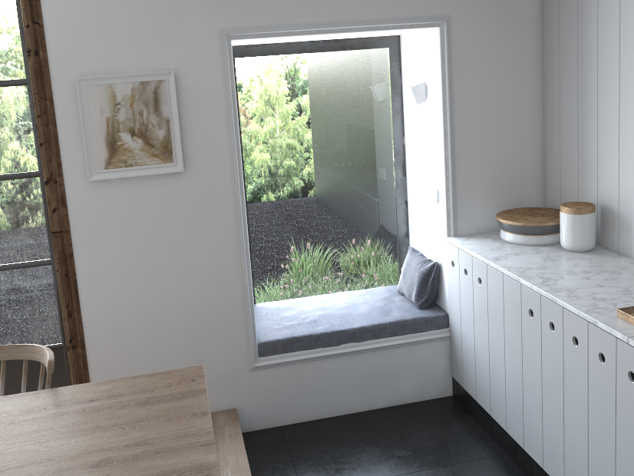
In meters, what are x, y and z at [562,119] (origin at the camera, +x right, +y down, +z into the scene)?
(1.23, -0.59, 3.38)

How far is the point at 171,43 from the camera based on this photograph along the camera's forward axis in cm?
305

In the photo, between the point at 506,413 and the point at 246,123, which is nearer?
the point at 506,413

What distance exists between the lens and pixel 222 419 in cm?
342

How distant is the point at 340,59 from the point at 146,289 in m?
1.68

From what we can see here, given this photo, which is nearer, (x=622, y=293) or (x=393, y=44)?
(x=622, y=293)

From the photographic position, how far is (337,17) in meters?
3.19

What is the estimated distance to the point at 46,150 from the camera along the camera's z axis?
3.03 m

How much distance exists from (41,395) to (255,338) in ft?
4.83

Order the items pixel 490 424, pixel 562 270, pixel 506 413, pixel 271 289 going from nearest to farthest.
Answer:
pixel 562 270, pixel 506 413, pixel 490 424, pixel 271 289

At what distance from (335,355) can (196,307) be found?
2.53 feet

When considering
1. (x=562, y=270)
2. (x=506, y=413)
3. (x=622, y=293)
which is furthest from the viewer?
(x=506, y=413)

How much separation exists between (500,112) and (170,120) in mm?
1674

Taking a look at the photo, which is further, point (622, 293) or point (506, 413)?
point (506, 413)

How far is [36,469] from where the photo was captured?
1.71 meters

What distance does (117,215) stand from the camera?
125 inches

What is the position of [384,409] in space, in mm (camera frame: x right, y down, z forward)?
(359, 907, 3693)

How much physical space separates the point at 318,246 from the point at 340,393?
2.89ft

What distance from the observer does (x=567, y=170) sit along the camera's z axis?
3.40 metres

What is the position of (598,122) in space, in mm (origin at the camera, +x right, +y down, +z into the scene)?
(1293, -532, 3104)

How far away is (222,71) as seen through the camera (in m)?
3.13

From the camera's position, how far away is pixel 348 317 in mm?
3714

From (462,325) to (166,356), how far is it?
1494 millimetres
